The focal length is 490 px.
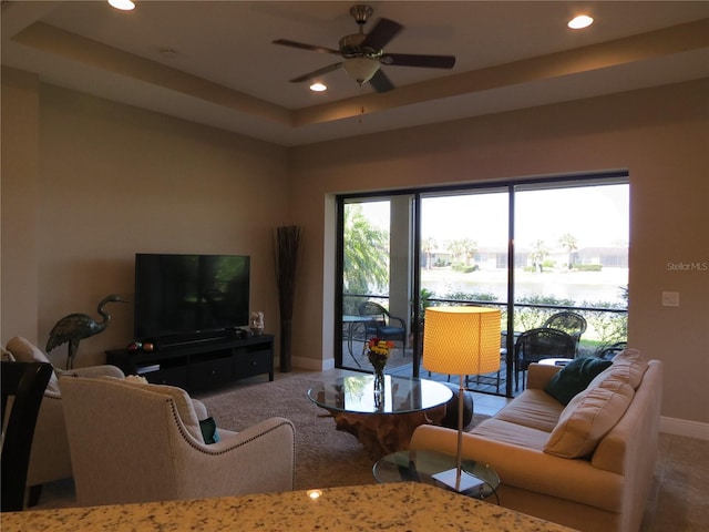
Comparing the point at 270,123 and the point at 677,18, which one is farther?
the point at 270,123

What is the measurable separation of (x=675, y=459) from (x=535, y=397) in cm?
112

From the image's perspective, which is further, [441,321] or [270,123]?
[270,123]

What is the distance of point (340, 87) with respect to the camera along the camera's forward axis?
4.84 metres

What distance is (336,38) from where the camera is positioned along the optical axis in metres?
3.86

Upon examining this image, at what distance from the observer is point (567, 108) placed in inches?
181

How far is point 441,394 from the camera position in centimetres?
359

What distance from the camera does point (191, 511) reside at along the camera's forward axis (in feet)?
2.72

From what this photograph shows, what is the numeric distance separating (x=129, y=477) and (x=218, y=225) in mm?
4041

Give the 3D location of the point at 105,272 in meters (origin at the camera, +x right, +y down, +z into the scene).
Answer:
(-2.43, 0.06, 4.74)

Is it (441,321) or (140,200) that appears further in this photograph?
(140,200)

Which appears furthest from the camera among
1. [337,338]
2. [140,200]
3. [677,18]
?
[337,338]

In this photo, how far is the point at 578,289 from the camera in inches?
191

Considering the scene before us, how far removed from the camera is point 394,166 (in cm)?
572

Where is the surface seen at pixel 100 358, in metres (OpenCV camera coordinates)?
(-2.46, 0.90, 4.71)

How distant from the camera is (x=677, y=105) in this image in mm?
4086

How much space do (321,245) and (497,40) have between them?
335 cm

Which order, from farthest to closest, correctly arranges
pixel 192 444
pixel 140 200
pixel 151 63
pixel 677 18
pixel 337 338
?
pixel 337 338 > pixel 140 200 > pixel 151 63 > pixel 677 18 > pixel 192 444

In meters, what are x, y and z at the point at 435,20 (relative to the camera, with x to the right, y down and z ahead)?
(0.59, -1.77, 3.50)

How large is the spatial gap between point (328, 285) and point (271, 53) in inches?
123

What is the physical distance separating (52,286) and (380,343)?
3.02 m

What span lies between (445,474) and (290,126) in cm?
442

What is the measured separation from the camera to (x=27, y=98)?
13.0ft
